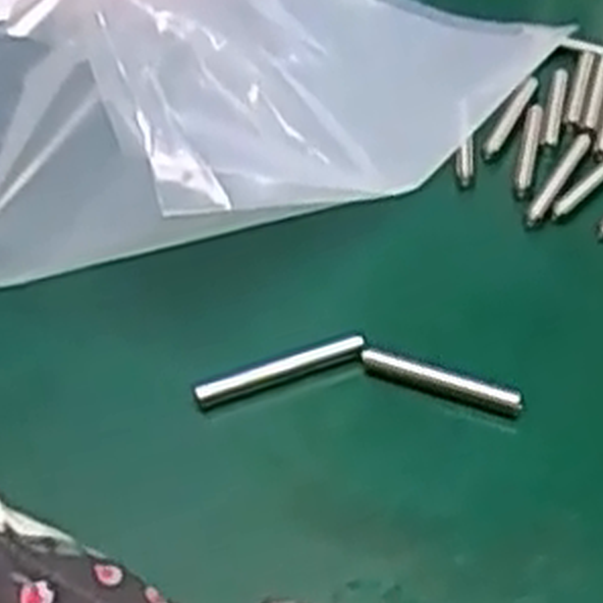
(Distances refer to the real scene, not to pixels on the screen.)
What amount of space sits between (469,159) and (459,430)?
0.485 ft

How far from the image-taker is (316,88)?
55.4cm

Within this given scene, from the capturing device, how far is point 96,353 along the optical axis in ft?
1.516

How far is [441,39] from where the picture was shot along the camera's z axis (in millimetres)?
599

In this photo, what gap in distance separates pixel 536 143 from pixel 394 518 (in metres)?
0.203

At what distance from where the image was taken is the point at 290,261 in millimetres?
477

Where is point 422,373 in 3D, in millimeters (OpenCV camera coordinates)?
(40, 24, 418)

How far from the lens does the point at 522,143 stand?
1.716 feet

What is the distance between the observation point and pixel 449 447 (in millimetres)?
406

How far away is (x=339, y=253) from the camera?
47.6cm

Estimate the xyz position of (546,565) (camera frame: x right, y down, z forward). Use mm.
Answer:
(72, 77, 369)

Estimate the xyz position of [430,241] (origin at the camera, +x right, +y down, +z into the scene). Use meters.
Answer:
(0.050, -0.023, 0.484)

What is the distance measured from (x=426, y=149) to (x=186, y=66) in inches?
4.62

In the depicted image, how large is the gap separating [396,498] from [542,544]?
0.155 feet

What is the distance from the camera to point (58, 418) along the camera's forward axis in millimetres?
450

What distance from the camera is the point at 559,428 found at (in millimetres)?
407

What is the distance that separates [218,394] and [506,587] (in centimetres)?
12.4
